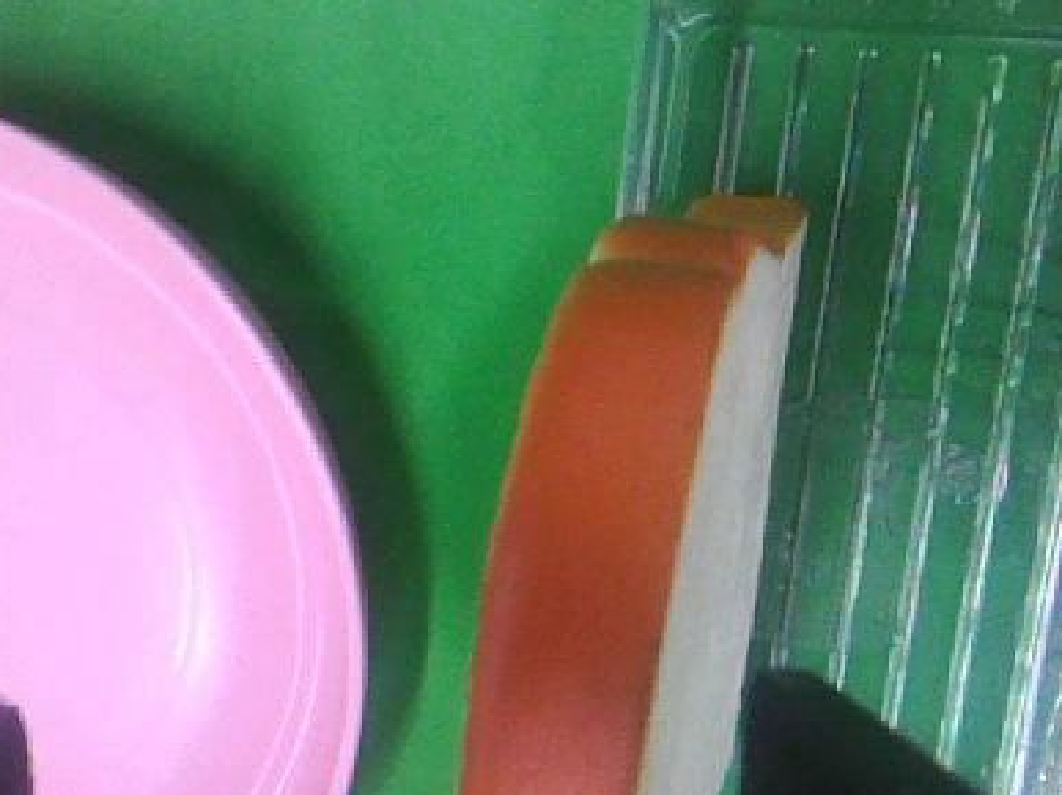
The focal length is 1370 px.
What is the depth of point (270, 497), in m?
0.286
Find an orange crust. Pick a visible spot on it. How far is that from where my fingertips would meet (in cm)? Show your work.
Where the fingertips would meet: at (364, 787), depth ≈ 12.0 cm
Orange crust: at (596, 492), depth ≈ 15.2 cm
Forward = object depth - fingertip depth = 15.2 - 12.0 = 3.2 cm
Right of the fingertips ≈ 2.6 cm
Down from the fingertips ≈ -2.5 cm
Straight-line distance = √(forward² + right² + down²) = √(3.2² + 2.6² + (-2.5)²) = 4.8 cm
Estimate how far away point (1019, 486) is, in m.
0.267
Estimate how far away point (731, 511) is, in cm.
19.8
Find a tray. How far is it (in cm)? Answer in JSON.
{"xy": [975, 69], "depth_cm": 25.8}
